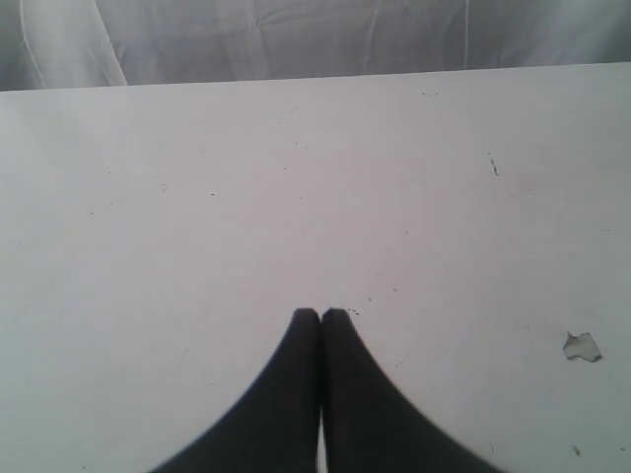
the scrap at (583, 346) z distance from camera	30 cm.
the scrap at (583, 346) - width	2 cm.
